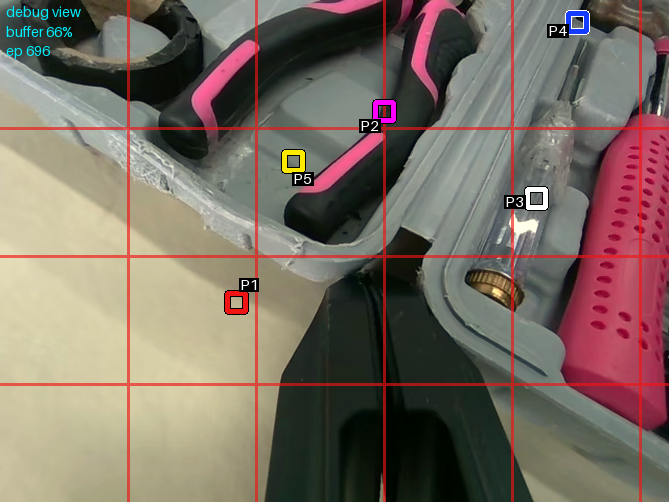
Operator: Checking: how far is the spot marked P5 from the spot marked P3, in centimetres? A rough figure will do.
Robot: 7 centimeters.
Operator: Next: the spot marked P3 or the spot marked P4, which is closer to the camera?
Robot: The spot marked P3.
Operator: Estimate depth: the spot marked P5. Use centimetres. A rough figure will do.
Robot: 11 centimeters.
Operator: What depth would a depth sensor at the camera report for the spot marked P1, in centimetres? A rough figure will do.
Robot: 10 centimeters.
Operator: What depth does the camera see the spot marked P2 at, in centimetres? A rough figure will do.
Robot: 12 centimeters.
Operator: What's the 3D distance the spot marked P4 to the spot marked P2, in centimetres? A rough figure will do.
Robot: 11 centimeters.
